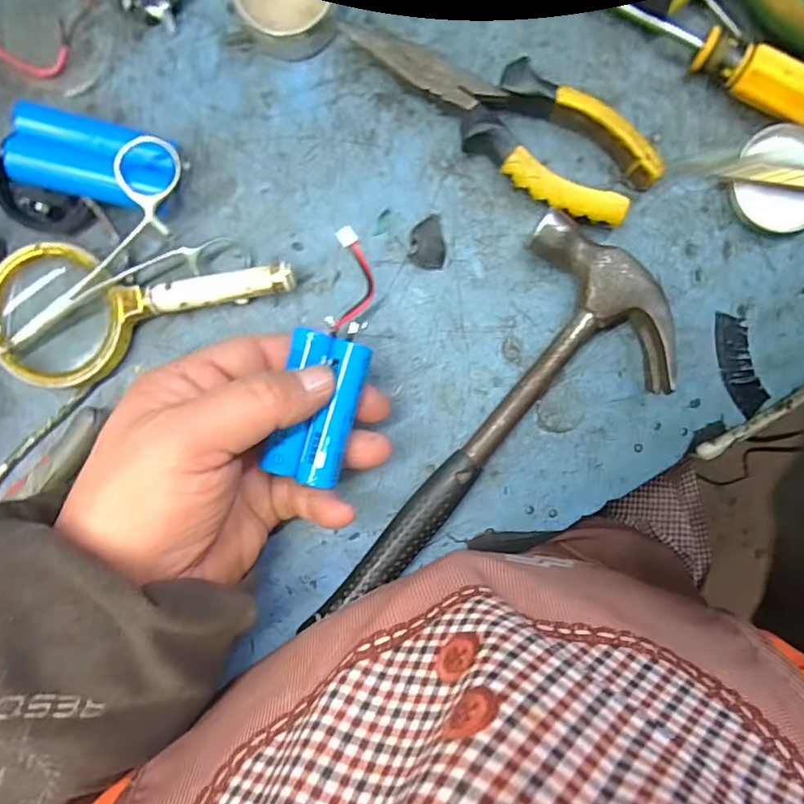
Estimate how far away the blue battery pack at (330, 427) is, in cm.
24.7
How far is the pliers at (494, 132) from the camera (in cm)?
26.0
